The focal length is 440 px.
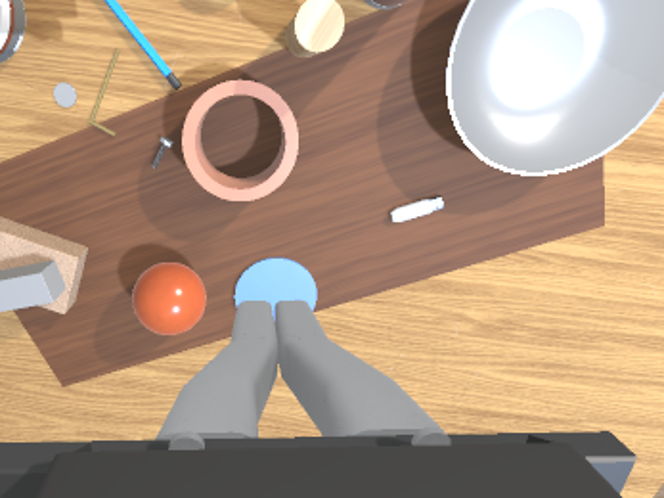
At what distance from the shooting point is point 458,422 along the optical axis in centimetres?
57.9

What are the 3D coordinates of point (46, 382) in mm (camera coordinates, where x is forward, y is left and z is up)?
(461, 344, -160)

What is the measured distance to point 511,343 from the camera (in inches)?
21.54

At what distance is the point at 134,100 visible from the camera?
381 millimetres

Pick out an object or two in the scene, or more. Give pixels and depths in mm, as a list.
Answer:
- pencil (121, 14): 351 mm
- coaster (276, 282): 464 mm
- ball (169, 299): 379 mm
- hex key (102, 96): 372 mm
- USB stick (416, 209): 459 mm
- cylinder (314, 27): 312 mm

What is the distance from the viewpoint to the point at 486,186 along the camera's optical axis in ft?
1.550

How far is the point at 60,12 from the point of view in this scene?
34.7 cm

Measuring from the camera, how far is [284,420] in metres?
0.537

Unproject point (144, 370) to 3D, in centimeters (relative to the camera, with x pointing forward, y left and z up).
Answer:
(47.8, 22.4, -14.5)

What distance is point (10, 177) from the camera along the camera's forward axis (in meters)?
0.379

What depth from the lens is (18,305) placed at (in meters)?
0.359
